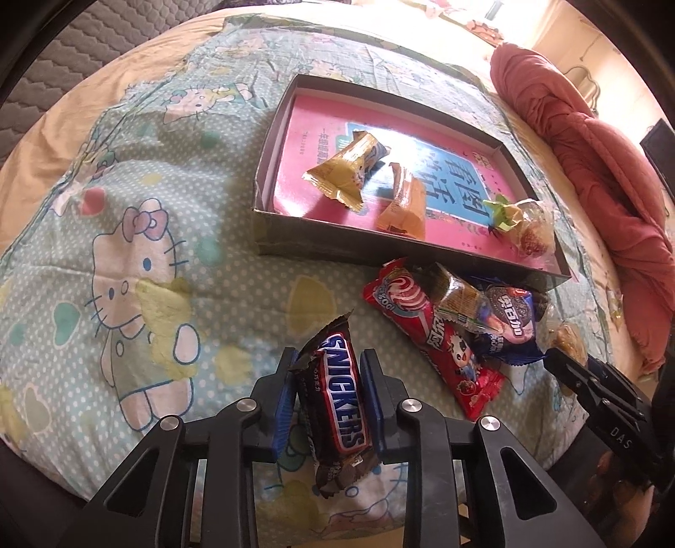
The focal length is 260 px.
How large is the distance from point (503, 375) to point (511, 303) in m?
0.052

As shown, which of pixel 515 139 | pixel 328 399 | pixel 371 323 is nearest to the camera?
pixel 328 399

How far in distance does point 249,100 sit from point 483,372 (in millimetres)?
331

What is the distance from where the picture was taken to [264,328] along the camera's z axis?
133 mm

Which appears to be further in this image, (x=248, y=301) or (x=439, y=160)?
(x=439, y=160)

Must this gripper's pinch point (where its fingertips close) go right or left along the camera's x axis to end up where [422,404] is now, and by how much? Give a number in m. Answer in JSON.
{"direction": "right", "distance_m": 0.030}

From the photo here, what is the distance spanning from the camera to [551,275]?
0.583 feet

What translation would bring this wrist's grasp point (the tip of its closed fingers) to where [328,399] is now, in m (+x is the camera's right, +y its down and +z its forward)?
(-0.001, 0.007, -0.037)

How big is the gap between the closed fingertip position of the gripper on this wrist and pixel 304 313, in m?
0.029

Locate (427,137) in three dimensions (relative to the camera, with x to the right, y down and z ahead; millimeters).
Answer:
(116, -184, 262)

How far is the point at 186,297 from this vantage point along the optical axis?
4.86 inches

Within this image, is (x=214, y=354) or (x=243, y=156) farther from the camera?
(x=243, y=156)

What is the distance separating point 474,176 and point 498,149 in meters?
0.110

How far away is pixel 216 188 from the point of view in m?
0.165

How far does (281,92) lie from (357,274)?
0.254 m

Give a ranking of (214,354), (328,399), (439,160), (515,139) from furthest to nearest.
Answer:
1. (515,139)
2. (439,160)
3. (214,354)
4. (328,399)

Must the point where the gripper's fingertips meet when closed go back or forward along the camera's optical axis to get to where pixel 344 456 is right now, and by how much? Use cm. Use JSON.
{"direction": "back", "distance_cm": 4.5}

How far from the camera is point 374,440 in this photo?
0.241 ft

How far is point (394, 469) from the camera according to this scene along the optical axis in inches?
4.57

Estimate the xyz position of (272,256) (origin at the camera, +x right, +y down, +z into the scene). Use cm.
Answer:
(-3.6, -2.0, 15.3)

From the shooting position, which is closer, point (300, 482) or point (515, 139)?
point (300, 482)

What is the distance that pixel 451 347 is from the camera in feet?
0.453

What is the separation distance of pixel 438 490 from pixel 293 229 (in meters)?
0.130

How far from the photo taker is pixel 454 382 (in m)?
0.140

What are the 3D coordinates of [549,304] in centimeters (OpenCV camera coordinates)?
(19.3, 1.4, 17.2)

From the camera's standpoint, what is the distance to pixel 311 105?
9.12 inches

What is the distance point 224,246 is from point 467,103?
563 mm
